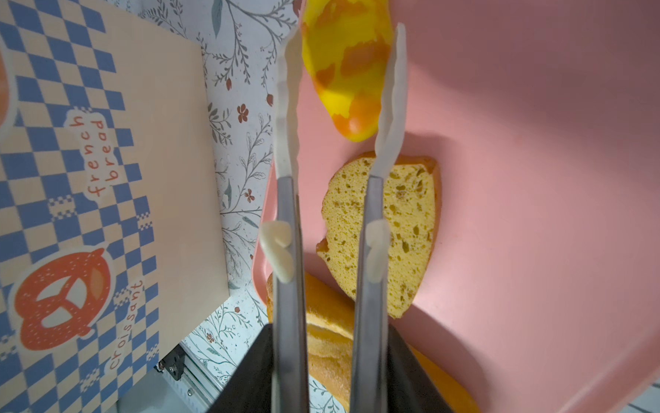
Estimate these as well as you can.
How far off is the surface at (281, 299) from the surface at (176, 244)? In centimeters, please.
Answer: about 20.2 cm
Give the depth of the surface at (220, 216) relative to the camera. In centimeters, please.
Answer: about 30.1 cm
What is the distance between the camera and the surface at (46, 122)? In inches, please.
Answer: about 5.5 in
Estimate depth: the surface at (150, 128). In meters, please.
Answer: about 0.201 m
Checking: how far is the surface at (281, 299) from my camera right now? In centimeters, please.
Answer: about 7.9 cm
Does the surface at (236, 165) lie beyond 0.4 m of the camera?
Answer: no
